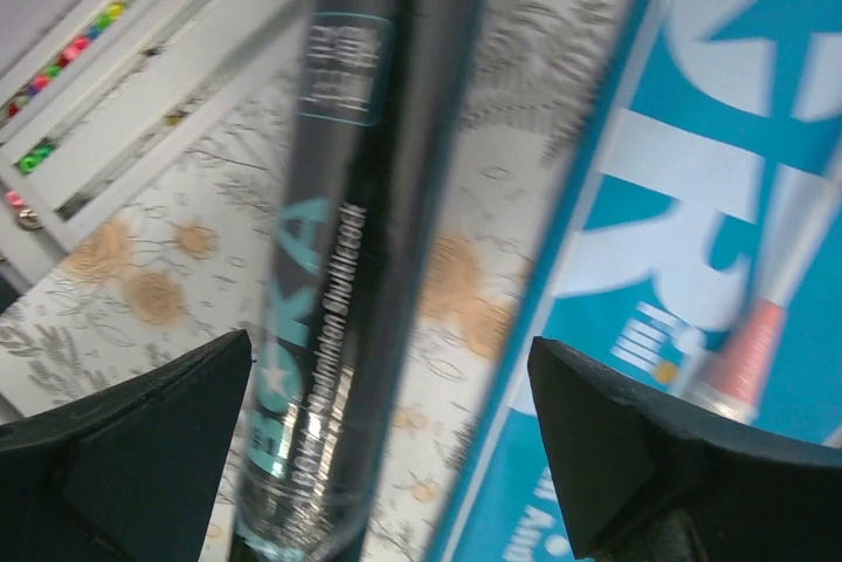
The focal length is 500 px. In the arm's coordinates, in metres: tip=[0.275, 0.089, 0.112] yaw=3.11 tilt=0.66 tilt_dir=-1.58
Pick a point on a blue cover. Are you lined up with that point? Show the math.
Blue cover: pixel (742, 75)
Spot straight below the gripper: (391, 310)
Offset right in the image ≈ 0.147 m
Offset up in the image ≈ 0.093 m
Image right, in the arm's axes = (cos(yaw), sin(yaw)) = (cos(3.11), sin(3.11)) = (-1.000, 0.032)
Image up, in the arm's axes = (-sin(yaw), cos(yaw)) = (-0.032, -1.000)
Move = offset right × image right + offset up × image up = 0.147 × (-1.000, 0.032) + 0.093 × (-0.032, -1.000) = (-0.150, -0.088) m
Target = tip + move = (0.275, 0.089) + (-0.150, -0.088) = (0.125, 0.001) m
Length of the move = √((-0.150)² + (-0.088)²) = 0.174 m
Lined up (within 0.02 m)? 0.174 ≥ 0.02, so no
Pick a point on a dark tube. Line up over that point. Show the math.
Dark tube: pixel (387, 46)
Spot straight below the gripper: (391, 310)
Offset right in the image ≈ -0.001 m
Offset up in the image ≈ 0.093 m
Image right, in the arm's axes = (cos(yaw), sin(yaw)) = (cos(3.11), sin(3.11)) = (-1.000, 0.032)
Image up, in the arm's axes = (-sin(yaw), cos(yaw)) = (-0.032, -1.000)
Move = offset right × image right + offset up × image up = -0.001 × (-1.000, 0.032) + 0.093 × (-0.032, -1.000) = (-0.002, -0.093) m
Target = tip + move = (0.275, 0.089) + (-0.002, -0.093) = (0.273, -0.004) m
Length of the move = √((-0.002)² + (-0.093)²) = 0.093 m
Lined up already (within 0.02 m)? 0.093 ≥ 0.02, so no
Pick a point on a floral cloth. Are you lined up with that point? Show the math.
Floral cloth: pixel (157, 286)
Spot straight below the gripper: (391, 310)
Offset right in the image ≈ -0.120 m
Offset up in the image ≈ -0.005 m (measured in the arm's xy plane; from this camera angle, the point appears above the landing spot)
Image right, in the arm's axes = (cos(yaw), sin(yaw)) = (cos(3.11), sin(3.11)) = (-1.000, 0.032)
Image up, in the arm's axes = (-sin(yaw), cos(yaw)) = (-0.032, -1.000)
Move = offset right × image right + offset up × image up = -0.120 × (-1.000, 0.032) + (-0.005) × (-0.032, -1.000) = (0.120, 0.001) m
Target = tip + move = (0.275, 0.089) + (0.120, 0.001) = (0.395, 0.090) m
Length of the move = √(0.120² + 0.001²) = 0.120 m
Lined up (within 0.02 m)? 0.120 ≥ 0.02, so no
